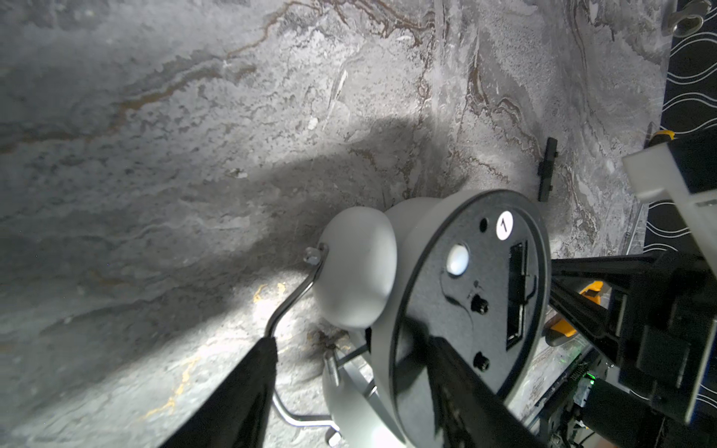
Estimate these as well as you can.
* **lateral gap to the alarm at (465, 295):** right: 49 mm
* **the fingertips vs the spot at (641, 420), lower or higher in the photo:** higher
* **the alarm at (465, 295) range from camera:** 110 mm
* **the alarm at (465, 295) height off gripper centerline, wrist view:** up: 8 mm
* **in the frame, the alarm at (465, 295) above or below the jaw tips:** above
